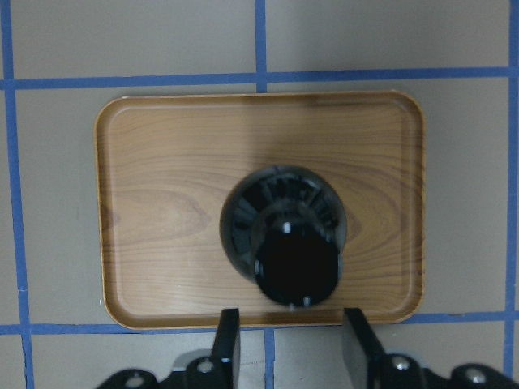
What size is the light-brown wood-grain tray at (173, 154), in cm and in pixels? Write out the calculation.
Physical size ≈ 31.6 cm
Edges: (99, 213), (422, 206)
Size in the image = √((422 - 99)² + (213 - 206)²) = 323 px
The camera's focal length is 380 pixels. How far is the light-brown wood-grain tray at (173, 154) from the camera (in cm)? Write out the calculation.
Distance from the camera = focal length × physical size / size in the image = 380 × 31.6 / 323 = 37.2 cm
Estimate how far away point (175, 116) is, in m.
0.36
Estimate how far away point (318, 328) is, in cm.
37.7
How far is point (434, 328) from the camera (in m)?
0.38
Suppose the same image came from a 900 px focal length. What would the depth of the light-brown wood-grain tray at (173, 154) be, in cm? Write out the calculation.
Distance from the camera = focal length × physical size / size in the image = 900 × 31.6 / 323 = 88.0 cm
